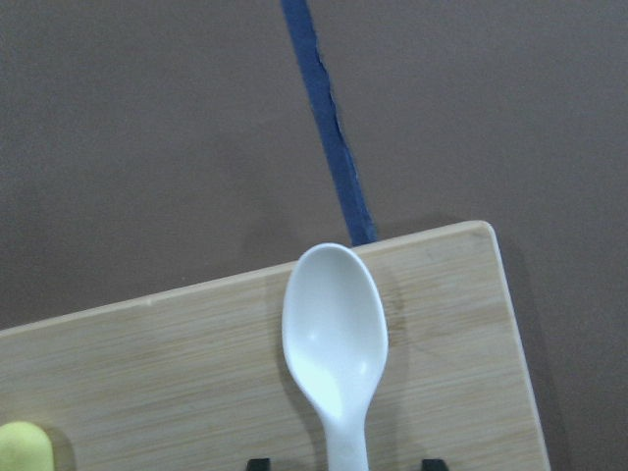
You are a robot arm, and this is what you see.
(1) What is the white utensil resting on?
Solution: A light wooden board
(2) What distance separates the spot at pixel [334, 97] from the camera? A rough figure will do. Use a full sentence.
Solution: The spot at pixel [334, 97] has a depth from the camera of 0.17 m.
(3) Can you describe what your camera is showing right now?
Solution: I see a white spoon lying on a pale wooden board, with its handle running out of the bottom of the view. Part of a rounded yellow-green object shows at the lower left, and two small dark tips poke in at the bottom edge. The board sits on a dark grey-brown surface marked with a blue strip.
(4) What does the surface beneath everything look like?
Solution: It is a plain, dark grey-brown surface with a strip of blue running across part of it.
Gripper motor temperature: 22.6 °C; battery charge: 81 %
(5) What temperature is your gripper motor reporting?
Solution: 22.6 °C
(6) Let me know whether the spot at pixel [353, 399] is farther from the camera than 0.08 m.
Solution: yes
(7) Kindly provide the distance between the spoon at [334, 339] and the spot at pixel [586, 111]. A rough figure will do. Use a full sentence.
Solution: As the crow flies, the spoon at [334, 339] to the spot at pixel [586, 111] is 0.13 m.
